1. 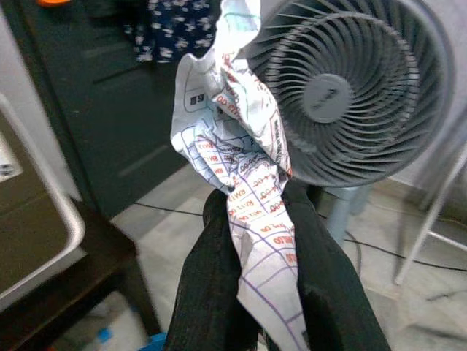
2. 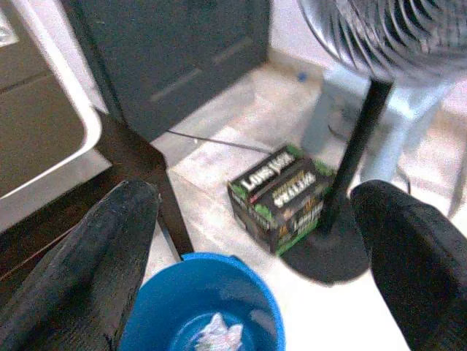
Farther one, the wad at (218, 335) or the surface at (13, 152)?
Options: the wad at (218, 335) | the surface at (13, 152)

the wad at (218, 335)

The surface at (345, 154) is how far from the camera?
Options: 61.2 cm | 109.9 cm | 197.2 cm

61.2 cm

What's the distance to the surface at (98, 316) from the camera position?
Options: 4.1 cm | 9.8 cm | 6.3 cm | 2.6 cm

6.3 cm

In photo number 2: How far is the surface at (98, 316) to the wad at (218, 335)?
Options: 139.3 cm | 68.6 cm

68.6 cm

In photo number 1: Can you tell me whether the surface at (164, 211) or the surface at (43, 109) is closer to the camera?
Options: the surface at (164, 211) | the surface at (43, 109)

the surface at (43, 109)

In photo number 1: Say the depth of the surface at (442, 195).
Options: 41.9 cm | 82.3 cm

82.3 cm

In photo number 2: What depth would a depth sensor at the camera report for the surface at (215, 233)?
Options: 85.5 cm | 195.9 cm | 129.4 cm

85.5 cm

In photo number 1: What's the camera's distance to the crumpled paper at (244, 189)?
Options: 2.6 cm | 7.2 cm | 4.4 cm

7.2 cm

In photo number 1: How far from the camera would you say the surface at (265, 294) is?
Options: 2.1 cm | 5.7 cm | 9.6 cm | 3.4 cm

5.7 cm

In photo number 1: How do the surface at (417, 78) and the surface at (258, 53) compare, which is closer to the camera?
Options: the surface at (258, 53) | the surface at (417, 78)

the surface at (417, 78)

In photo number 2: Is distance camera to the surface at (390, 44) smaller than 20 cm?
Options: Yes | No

No

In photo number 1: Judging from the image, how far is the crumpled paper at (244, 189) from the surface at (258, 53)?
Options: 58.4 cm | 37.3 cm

37.3 cm

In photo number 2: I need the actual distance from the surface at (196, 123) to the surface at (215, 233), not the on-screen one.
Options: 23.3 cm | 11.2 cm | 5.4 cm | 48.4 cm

48.4 cm

